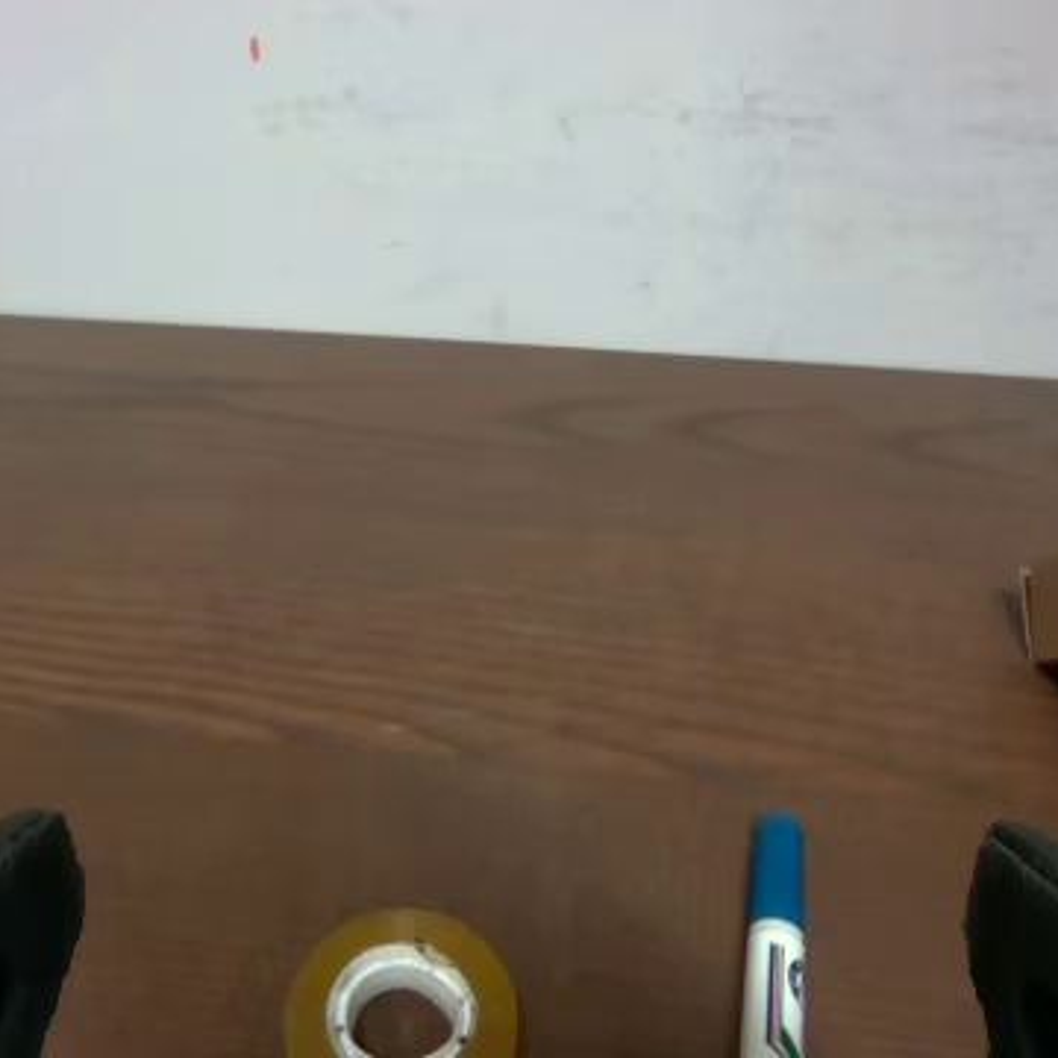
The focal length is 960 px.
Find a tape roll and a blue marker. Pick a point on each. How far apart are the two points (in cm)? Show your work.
Tape roll: at (407, 950), depth ≈ 23.9 cm
Blue marker: at (774, 944), depth ≈ 24.6 cm
Offset in the image plane ≈ 9.4 cm
Depth offset = 24.6 - 23.9 = 0.7 cm
Total distance = √(offset in the image plane² + depth offset²) = √(9.4² + 0.7²) = 9.4 cm
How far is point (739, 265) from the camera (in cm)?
55.7
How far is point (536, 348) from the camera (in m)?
0.603
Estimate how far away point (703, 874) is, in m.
0.281
